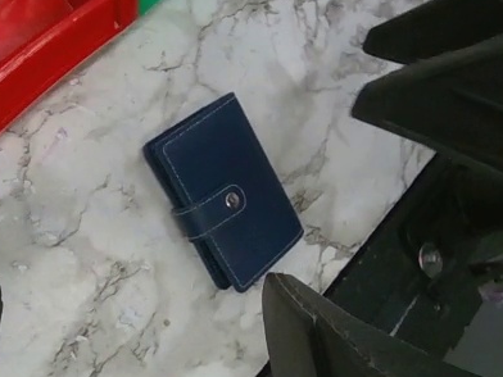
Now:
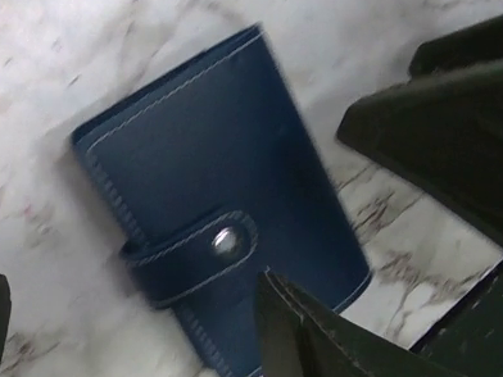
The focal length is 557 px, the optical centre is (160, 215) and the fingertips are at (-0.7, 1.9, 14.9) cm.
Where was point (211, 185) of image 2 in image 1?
[220, 170]
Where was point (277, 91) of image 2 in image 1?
[246, 127]
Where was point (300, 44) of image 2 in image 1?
[249, 106]
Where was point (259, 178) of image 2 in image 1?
[242, 170]
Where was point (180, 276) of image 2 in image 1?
[208, 220]
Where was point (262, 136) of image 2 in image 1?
[242, 149]
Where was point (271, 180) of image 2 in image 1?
[248, 171]
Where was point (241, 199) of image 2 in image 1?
[236, 179]
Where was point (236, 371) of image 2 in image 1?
[239, 276]
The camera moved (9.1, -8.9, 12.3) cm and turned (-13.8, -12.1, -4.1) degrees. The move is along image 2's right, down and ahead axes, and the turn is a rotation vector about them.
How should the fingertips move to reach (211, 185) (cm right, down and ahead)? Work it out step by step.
Same point in image 1: (220, 170)
Lens distortion: small
Corrected for the turn = (220, 170) rotated by (13.8, 12.1, 4.1) degrees = (359, 33)
Shift in y = 33 − 185 = -152 px
Pixels from centre = 33 − 215 = -182 px
Depth = (focal length × move down − pixels from centre × move ahead) ÷ shift = (557 × (-8.9) − (-182) × 12.3) ÷ (-152) = (-4957.3 − (-2238.6)) ÷ (-152) = -2718.7 ÷ (-152) = 17.9 cm
Right of the camera = (x − centre x) × depth ÷ focal length = (211 − 160) × 17.9 ÷ 557 = 1.6 cm
Down from the camera = (y − centre y) × depth ÷ focal length = (185 − 215) × 17.9 ÷ 557 = -1.0 cm
From the fingertips = (right, down, depth) − fingertips = (1.6, -1.0, 17.9) − (-0.7, 1.9, 14.9) = (2.3, -2.9, 3.0) cm
Between the fingers? no
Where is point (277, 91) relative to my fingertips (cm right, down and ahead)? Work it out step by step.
Same point in image 1: (246, 127)
Lens distortion: small
Corrected for the turn = (246, 127) rotated by (13.8, 12.1, 4.1) degrees = (397, -18)
Shift in x = 397 − 277 = 120 px
Pixels from centre = 397 − 160 = 237 px
Depth = (focal length × move right − pixels from centre × move ahead) ÷ shift = (557 × 9.1 − 237 × 12.3) ÷ 120 = (5068.7 − 2915.1) ÷ 120 = 2153.6 ÷ 120 = 17.9 cm
Right of the camera = (x − centre x) × depth ÷ focal length = (277 − 160) × 17.9 ÷ 557 = 3.8 cm
Down from the camera = (y − centre y) × depth ÷ focal length = (91 − 215) × 17.9 ÷ 557 = -4.0 cm
From the fingertips = (right, down, depth) − fingertips = (3.8, -4.0, 17.9) − (-0.7, 1.9, 14.9) = (4.5, -5.9, 3.0) cm
Between the fingers? no
